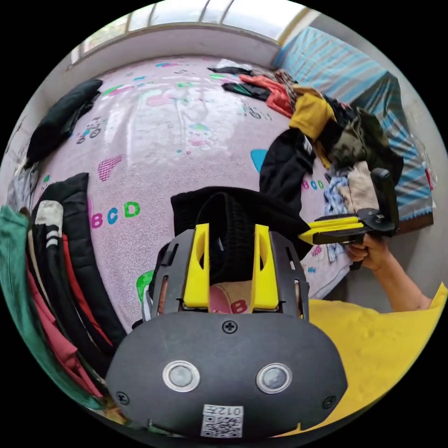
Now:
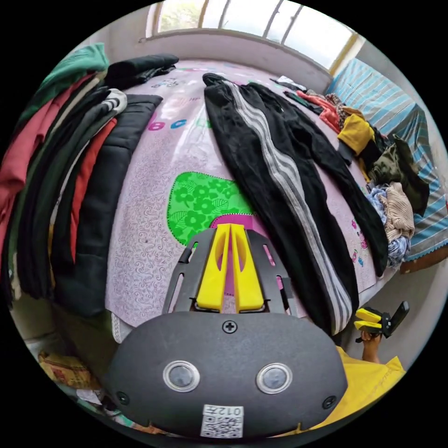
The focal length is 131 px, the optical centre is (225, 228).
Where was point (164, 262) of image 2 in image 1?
hidden
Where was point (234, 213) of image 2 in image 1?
hidden
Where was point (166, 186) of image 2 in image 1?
[136, 292]
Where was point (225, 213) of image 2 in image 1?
hidden
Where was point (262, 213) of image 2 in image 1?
hidden
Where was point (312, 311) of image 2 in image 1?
hidden
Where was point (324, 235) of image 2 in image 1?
hidden
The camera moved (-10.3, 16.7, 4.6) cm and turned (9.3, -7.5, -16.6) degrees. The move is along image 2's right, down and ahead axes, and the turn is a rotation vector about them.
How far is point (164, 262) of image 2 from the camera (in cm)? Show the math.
Match in image 1: hidden, so can't triangulate
Estimated depth ≈ 14.0 cm
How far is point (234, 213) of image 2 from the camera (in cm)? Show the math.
Match in image 1: hidden, so can't triangulate
Estimated depth ≈ 18.6 cm
